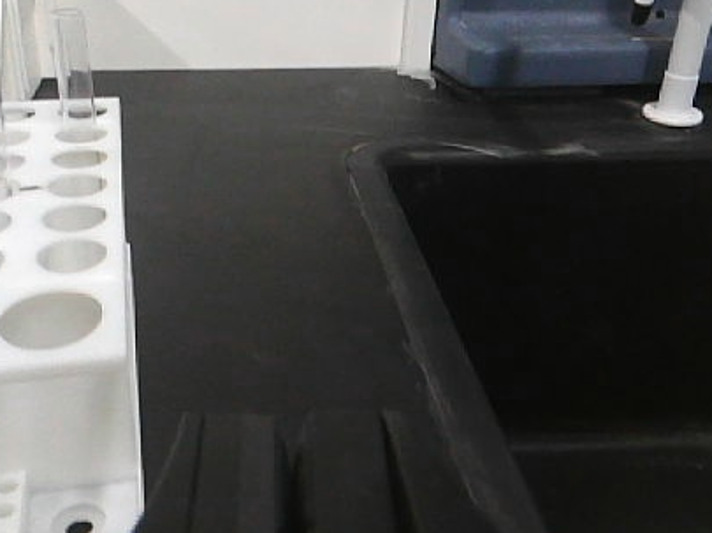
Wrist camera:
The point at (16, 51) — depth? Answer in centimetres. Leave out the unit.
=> 60.7
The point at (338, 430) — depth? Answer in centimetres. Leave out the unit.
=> 10.9
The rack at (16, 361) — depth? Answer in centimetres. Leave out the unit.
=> 24.5
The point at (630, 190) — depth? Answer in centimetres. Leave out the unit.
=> 67.8
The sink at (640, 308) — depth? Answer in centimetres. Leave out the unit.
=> 73.1
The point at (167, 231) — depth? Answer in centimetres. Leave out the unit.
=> 51.9
